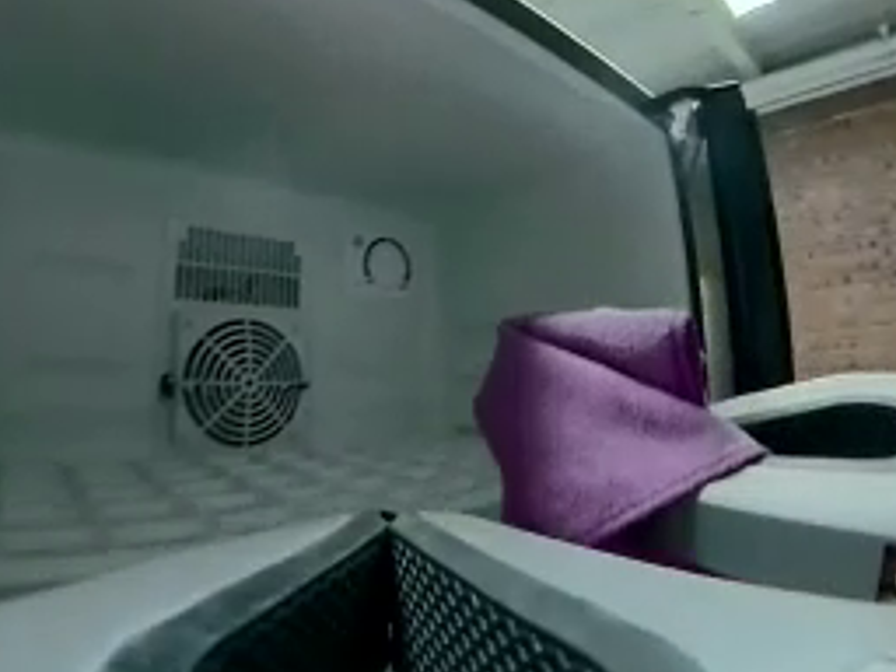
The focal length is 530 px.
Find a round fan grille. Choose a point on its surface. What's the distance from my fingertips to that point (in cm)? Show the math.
Where the fingertips would meet: at (423, 503), depth ≈ 11.0 cm
Round fan grille: at (243, 383), depth ≈ 32.2 cm
Forward = object depth - fingertip depth = 32.2 - 11.0 = 21.2 cm
Right of the fingertips ≈ -9.8 cm
Down from the fingertips ≈ 2.4 cm
Distance = √(forward² + right² + down²) = √(21.2² + (-9.8)² + 2.4²) = 23.5 cm
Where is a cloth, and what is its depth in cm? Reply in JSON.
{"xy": [593, 414], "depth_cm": 14.5}
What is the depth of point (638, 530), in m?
0.131
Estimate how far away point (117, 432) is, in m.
0.280
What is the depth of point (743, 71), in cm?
268.2
